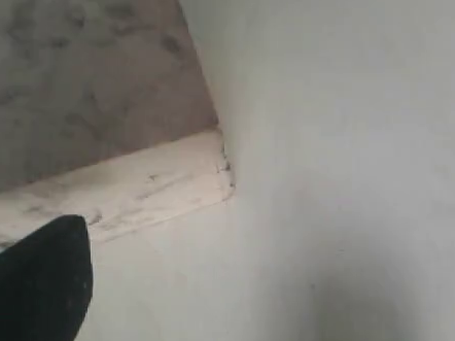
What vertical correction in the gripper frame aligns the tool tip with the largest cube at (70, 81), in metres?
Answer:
0.03 m up
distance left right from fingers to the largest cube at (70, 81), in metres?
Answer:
0.06 m left
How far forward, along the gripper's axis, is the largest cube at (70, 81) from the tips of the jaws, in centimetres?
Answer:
4 cm
